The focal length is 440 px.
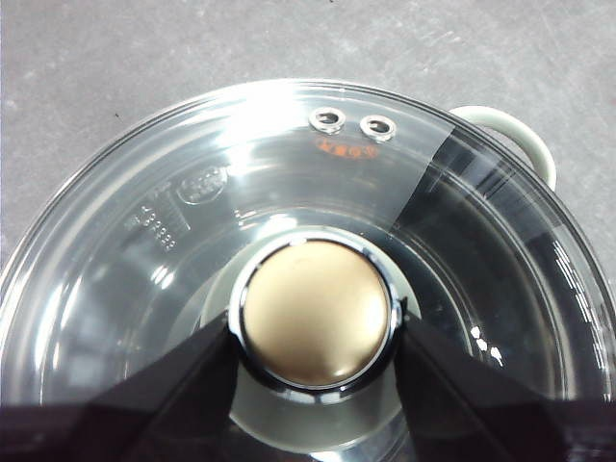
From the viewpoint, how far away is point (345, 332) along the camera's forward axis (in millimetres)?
105

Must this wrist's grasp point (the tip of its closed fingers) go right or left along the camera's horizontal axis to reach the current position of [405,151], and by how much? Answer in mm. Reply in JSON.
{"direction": "right", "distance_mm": 45}

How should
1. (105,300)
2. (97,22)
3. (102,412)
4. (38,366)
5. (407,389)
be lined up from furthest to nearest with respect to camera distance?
(97,22), (105,300), (38,366), (407,389), (102,412)

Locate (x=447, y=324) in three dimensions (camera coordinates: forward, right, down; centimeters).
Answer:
(24.7, 7.5, 5.3)

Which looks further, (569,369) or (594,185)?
(594,185)

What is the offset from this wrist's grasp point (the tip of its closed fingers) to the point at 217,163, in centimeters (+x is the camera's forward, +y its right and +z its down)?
(7.9, -4.7, -6.0)

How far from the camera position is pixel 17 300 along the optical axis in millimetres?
175

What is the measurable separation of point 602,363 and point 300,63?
32.8 centimetres

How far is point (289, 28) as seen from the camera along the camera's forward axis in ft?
1.352

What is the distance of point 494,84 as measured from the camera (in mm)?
393

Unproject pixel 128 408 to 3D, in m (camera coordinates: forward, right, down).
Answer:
(0.071, -0.030, 0.029)

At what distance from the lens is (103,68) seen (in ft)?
1.273

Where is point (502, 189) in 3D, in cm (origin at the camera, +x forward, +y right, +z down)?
(20.8, 8.9, -2.0)

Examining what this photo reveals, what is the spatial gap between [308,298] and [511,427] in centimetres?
5.4

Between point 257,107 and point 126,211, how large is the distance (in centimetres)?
7.8

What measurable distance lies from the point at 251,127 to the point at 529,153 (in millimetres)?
147

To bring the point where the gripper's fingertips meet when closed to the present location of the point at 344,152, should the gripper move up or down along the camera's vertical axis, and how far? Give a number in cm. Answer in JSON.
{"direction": "up", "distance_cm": 6.7}

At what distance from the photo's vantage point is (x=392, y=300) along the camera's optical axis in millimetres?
109

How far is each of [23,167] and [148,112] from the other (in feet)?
0.351

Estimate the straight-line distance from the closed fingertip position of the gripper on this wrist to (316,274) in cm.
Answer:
2.8

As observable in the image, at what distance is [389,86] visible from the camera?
38.9cm

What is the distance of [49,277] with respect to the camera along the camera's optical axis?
18.4 centimetres

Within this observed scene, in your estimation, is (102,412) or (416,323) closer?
(102,412)

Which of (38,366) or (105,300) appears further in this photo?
(105,300)

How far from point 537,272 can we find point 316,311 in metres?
0.135

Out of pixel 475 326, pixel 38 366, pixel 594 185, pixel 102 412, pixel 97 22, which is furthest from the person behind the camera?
pixel 97 22

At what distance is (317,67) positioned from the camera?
395mm
